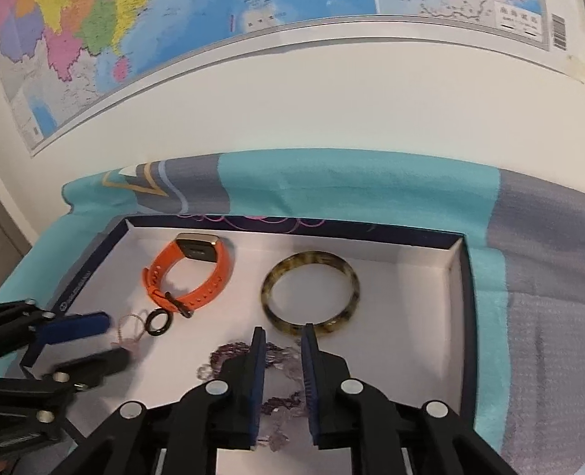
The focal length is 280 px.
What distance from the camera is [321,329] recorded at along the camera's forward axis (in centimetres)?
14.6

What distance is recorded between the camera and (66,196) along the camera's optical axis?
1.389 feet

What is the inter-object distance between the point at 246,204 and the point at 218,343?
15.5 cm

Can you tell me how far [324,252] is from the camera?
18.2 centimetres

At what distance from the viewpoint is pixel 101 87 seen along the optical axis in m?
0.26

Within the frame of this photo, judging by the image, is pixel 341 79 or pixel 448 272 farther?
pixel 341 79

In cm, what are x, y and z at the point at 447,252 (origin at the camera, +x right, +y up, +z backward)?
(9.7, -0.7, -15.6)

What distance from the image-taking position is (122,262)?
0.24 m

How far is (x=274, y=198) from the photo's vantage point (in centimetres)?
26.1

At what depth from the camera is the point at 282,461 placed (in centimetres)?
10.1

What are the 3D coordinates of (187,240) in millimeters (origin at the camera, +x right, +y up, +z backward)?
(-80, -1, -203)

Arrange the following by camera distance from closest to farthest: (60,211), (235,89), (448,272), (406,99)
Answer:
(448,272) < (406,99) < (235,89) < (60,211)

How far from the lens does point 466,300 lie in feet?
0.40

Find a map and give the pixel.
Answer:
(188, 12)

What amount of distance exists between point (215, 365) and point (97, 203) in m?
0.41

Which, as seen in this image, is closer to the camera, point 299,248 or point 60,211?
point 299,248

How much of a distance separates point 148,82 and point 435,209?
311 millimetres

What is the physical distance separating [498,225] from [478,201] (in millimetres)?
30
